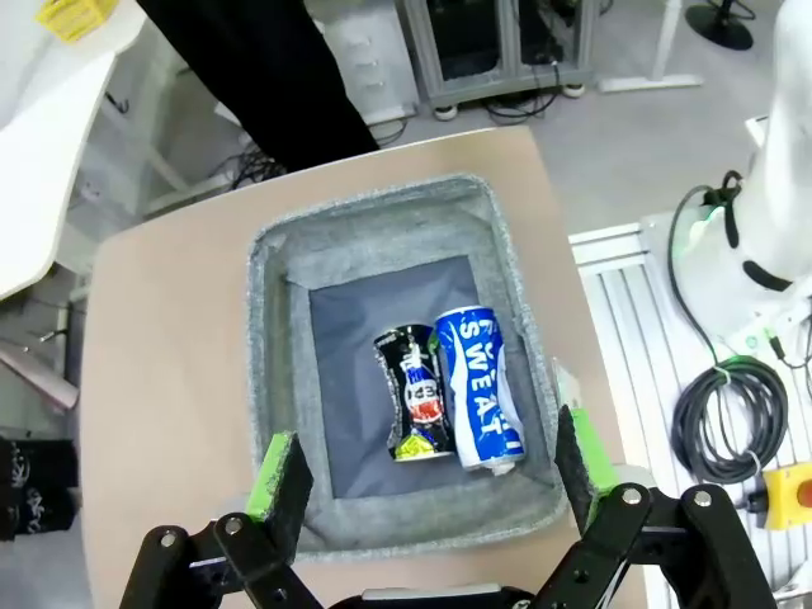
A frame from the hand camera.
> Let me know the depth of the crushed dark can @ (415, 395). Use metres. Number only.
0.352
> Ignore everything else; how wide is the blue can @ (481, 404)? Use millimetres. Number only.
44
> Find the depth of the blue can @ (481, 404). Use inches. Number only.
13.3
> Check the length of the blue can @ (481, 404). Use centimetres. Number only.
13.2
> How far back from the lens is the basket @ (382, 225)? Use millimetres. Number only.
428
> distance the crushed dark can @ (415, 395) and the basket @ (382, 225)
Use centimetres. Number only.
16.8
